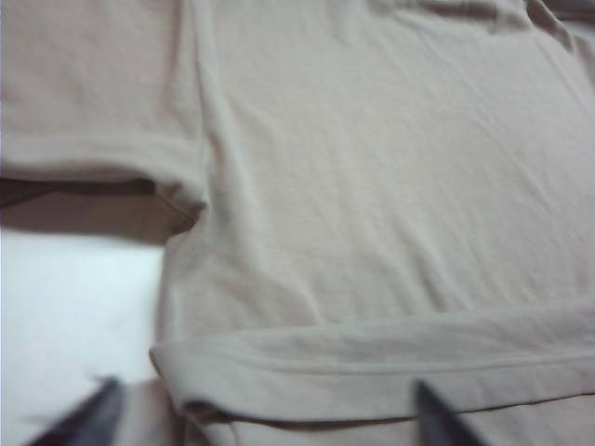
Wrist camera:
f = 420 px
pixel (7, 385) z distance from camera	14.7 cm
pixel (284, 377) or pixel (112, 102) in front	Pixel (284, 377)
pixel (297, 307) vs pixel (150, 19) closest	Pixel (297, 307)
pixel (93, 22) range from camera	23.0 cm
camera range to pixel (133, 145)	19.0 cm
